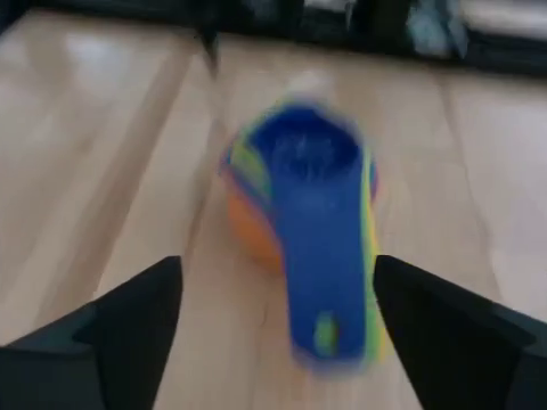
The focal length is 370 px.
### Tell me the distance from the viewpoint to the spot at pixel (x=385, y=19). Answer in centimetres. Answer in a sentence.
It's 35.5 centimeters away.

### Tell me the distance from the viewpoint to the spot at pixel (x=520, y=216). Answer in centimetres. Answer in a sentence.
It's 26.8 centimeters away.

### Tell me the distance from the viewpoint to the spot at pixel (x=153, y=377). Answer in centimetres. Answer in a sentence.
It's 8.1 centimeters away.

